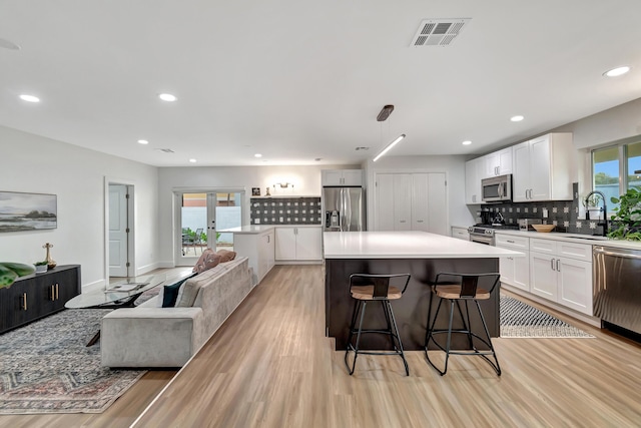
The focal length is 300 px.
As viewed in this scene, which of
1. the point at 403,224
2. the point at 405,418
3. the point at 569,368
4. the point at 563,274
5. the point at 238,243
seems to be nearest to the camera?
the point at 405,418

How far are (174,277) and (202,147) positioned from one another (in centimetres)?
222

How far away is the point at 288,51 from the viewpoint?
6.69 feet

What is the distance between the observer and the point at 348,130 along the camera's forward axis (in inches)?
159

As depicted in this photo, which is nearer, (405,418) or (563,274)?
(405,418)

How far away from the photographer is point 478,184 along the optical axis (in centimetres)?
557

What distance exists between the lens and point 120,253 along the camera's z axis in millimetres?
6090

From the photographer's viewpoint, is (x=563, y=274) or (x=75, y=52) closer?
(x=75, y=52)

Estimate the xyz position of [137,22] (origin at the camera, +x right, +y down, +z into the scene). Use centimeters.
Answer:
(-106, -111, 171)

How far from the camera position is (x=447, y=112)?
338 centimetres

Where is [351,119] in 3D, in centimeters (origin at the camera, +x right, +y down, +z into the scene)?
(37, -113, 356)

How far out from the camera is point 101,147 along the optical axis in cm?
484

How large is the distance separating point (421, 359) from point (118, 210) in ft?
20.8

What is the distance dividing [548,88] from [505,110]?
1.97 ft

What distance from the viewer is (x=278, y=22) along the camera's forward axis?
1.74 m

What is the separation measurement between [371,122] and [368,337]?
2.48m

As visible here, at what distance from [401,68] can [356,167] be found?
15.2 feet

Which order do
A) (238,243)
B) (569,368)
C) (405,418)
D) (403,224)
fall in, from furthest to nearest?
1. (403,224)
2. (238,243)
3. (569,368)
4. (405,418)

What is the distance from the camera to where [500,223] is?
17.5 ft

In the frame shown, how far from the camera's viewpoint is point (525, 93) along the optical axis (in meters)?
2.83

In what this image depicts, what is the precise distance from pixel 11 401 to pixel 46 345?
40.0 inches

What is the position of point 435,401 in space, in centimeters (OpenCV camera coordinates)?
(75, 122, 192)
